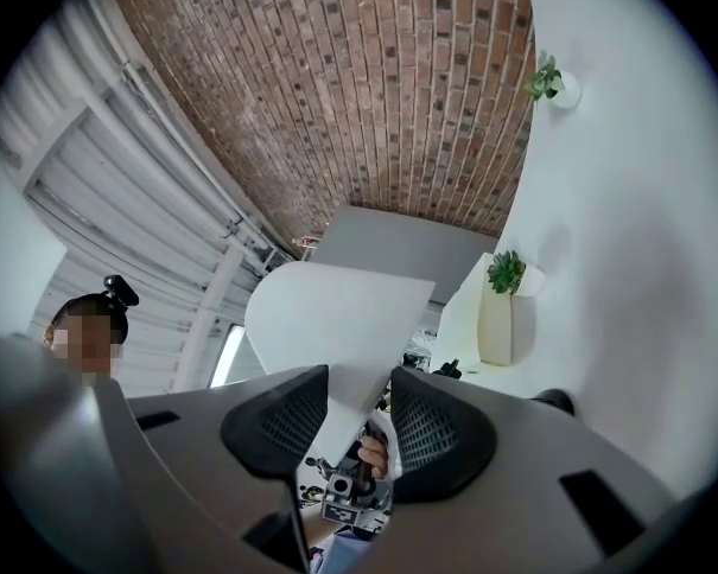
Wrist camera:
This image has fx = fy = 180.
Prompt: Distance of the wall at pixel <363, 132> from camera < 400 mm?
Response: Nope.

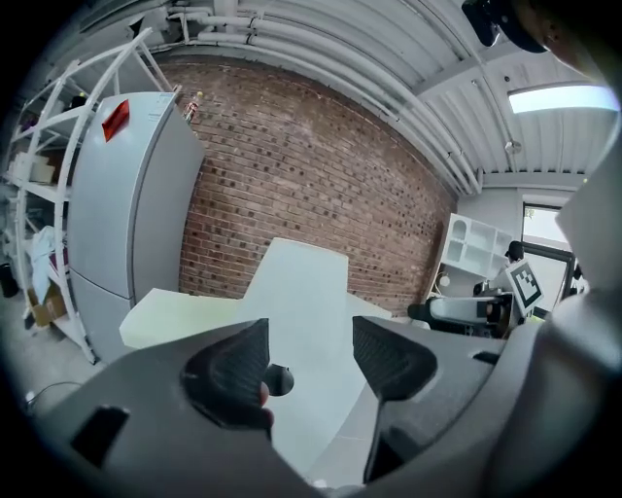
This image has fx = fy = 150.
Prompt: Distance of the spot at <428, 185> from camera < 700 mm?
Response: Nope.

